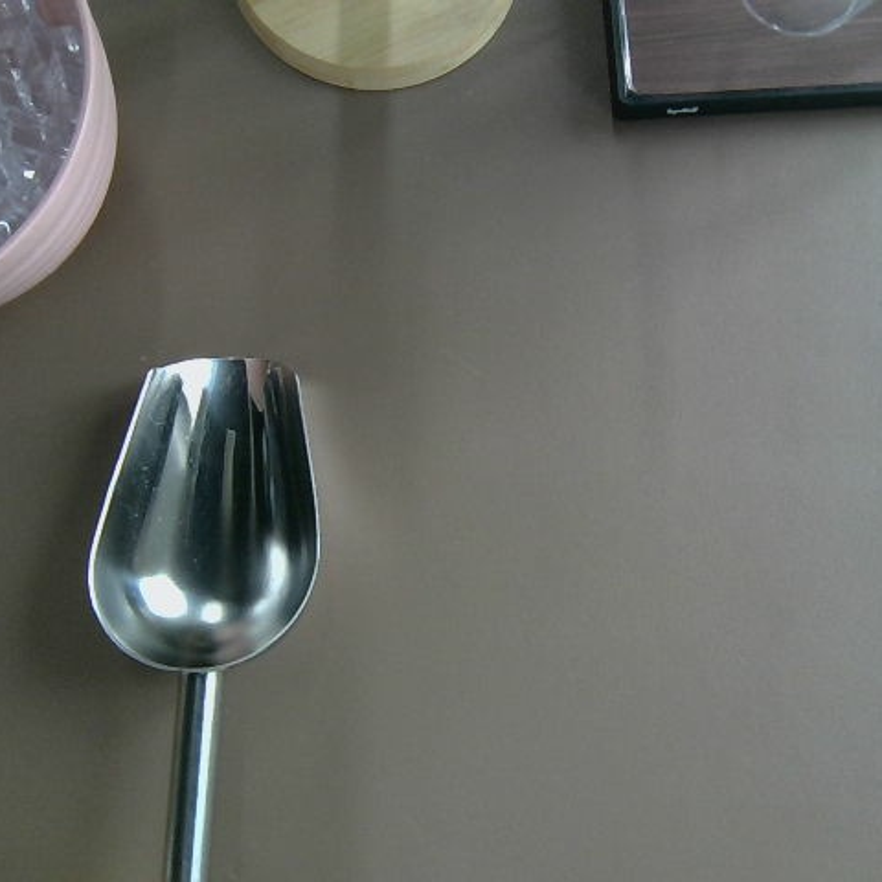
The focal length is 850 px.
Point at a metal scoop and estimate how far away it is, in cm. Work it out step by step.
Location: (208, 537)
Endpoints: (89, 583), (276, 637)
Apparent size = √((276 − 89)² + (637 − 583)²) = 195 px
Real size ≈ 8.3 cm
Distance = focal length × real size / apparent size = 850 × 8.3 / 195 = 36.2 cm
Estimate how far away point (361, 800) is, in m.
0.397
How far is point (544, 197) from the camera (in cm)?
43.4
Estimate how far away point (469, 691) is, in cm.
40.5
